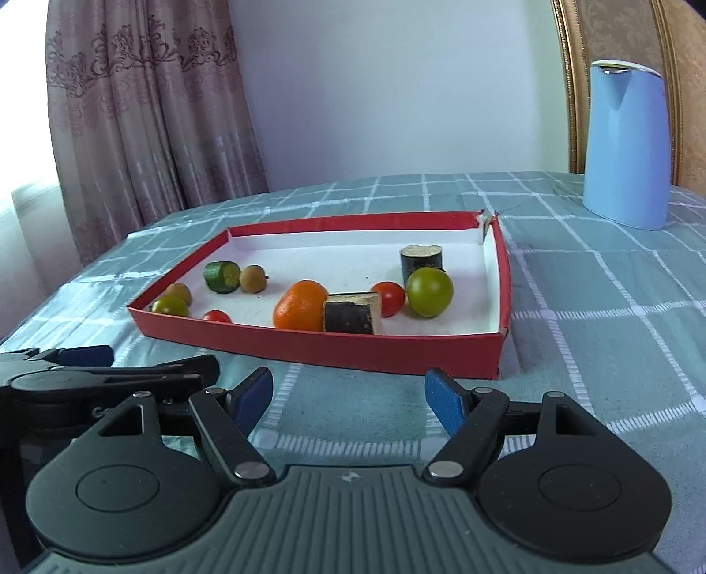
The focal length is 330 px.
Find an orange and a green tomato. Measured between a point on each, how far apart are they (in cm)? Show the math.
Orange: at (300, 307), depth ≈ 22.0 cm
Green tomato: at (430, 288), depth ≈ 22.6 cm
Offset in the image plane ≈ 9.0 cm
Depth offset = 22.6 - 22.0 = 0.6 cm
Distance = sqrt(offset in the image plane^2 + depth offset^2) = sqrt(9.0^2 + 0.6^2) = 9.0 cm
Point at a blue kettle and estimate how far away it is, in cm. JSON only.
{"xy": [621, 198], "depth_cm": 32.1}
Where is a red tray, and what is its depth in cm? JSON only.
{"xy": [334, 252], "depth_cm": 35.7}
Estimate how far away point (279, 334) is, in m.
0.20
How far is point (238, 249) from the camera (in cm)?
41.4
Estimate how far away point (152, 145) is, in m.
0.86
